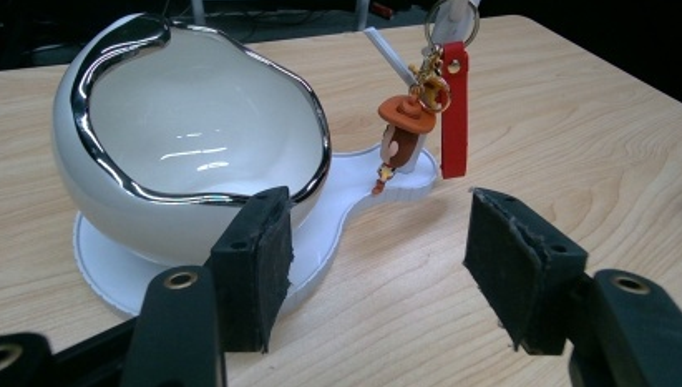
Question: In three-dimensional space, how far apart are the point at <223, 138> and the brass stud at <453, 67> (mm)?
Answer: 153 millimeters

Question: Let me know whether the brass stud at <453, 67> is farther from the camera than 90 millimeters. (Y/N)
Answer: Y

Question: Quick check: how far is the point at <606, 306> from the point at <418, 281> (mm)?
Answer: 183 millimeters

